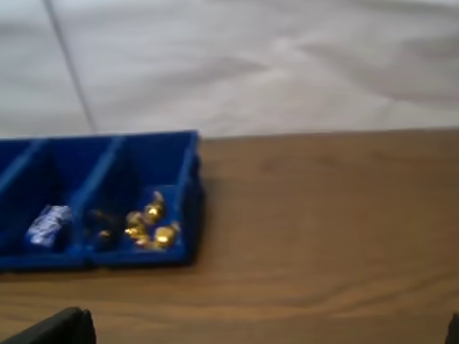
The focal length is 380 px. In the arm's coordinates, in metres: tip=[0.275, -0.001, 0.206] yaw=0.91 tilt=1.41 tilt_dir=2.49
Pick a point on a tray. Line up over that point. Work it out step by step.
Tray: pixel (189, 203)
Spot straight below the gripper: below the image
Offset right in the image ≈ -0.104 m
Offset up in the image ≈ 0.252 m
Image right, in the arm's axes = (cos(yaw), sin(yaw)) = (cos(0.91), sin(0.91)) = (0.614, 0.790)
Image up, in the arm's axes = (-sin(yaw), cos(yaw)) = (-0.790, 0.614)
Move = offset right × image right + offset up × image up = -0.104 × (0.614, 0.790) + 0.252 × (-0.790, 0.614) = (-0.263, 0.073) m
Goal = tip + move = (0.275, -0.001) + (-0.263, 0.073) = (0.012, 0.072) m
Length of the move = √((-0.263)² + 0.073²) = 0.273 m
Already lined up (within 0.02 m)? 0.273 ≥ 0.02, so no
